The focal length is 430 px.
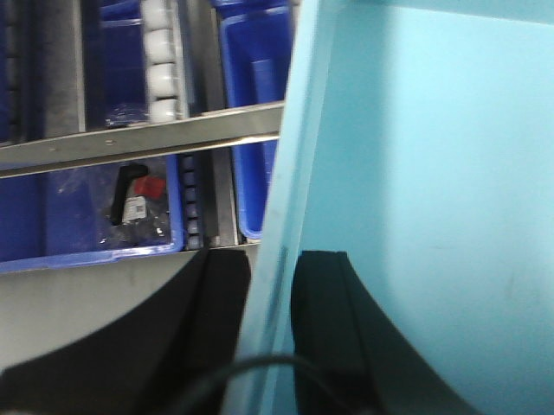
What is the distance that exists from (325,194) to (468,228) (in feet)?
0.202

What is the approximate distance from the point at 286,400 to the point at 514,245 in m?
0.117

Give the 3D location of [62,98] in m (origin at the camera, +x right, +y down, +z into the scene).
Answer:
(-0.182, -0.080, 0.383)

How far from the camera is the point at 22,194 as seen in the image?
925 millimetres

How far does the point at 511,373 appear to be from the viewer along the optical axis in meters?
0.176

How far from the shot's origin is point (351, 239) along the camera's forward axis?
0.188 meters

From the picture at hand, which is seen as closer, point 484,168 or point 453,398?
point 453,398

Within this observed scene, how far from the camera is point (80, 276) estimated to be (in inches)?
36.57

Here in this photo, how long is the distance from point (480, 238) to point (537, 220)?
28 mm

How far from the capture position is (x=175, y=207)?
2.652 ft

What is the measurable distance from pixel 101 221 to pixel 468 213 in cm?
84.9

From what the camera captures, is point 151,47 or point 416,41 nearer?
point 416,41

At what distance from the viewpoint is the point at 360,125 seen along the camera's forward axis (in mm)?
193

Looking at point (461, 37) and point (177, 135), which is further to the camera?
point (177, 135)

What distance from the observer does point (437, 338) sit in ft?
0.585

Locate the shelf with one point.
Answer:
(138, 142)

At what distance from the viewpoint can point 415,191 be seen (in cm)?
18.1

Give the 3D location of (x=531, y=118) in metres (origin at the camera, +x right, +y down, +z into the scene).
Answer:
(0.118, -0.031, 0.193)
